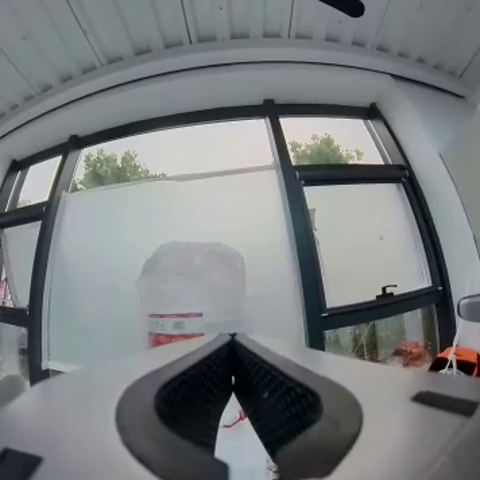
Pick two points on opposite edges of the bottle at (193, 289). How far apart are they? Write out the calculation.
Real size ≈ 24.4 cm
Edges: (139, 297), (244, 283)
Size in pixels = √((244 - 139)² + (297 - 283)²) = 106 px
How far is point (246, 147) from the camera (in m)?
1.364
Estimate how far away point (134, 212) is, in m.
1.246
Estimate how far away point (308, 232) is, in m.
1.026
